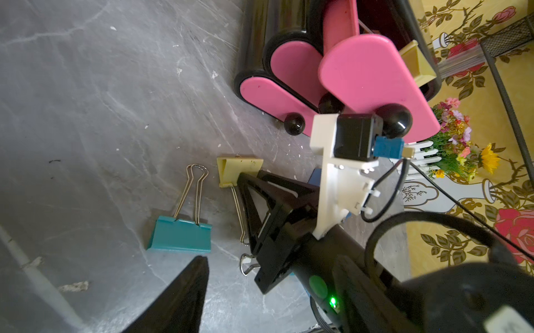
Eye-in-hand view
What's the horizontal offset of the teal clip located at column 180, row 234 from the tool tip in this view? Report lengths in mm.
=> left: 79 mm
How far across, left or right, is the yellow binder clip located at column 416, row 63 from the jaws? Report lengths in mm.
=> right: 115 mm
What's the approach distance from the fingertips to the teal clip located at column 180, row 234? Report lengths in mm.
=> about 59 mm
how far ahead of the gripper tips is the yellow binder clip located at column 416, row 63 along its axis
Report lengths in mm.
=> about 98 mm
